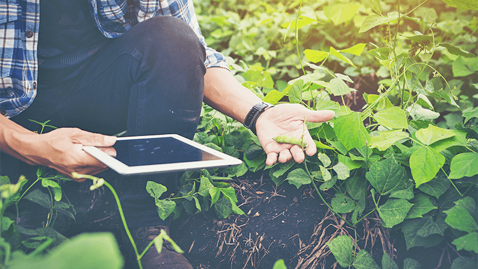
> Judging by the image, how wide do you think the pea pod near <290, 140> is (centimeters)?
1.4
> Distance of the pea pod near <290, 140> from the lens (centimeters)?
63.3
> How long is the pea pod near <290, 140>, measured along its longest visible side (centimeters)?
6.3
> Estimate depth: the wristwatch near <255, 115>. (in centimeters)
69.8
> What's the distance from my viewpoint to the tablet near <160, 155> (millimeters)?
544
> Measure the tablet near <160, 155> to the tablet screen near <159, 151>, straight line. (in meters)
0.017
